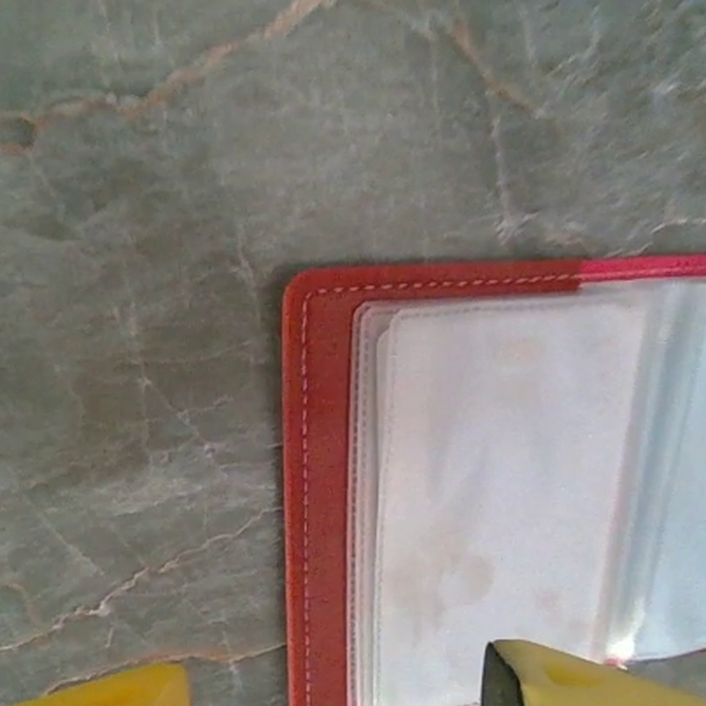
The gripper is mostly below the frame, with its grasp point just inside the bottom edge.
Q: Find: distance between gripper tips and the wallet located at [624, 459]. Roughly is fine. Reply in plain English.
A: Distance from the fingertips to the wallet located at [624, 459]: 3 inches.
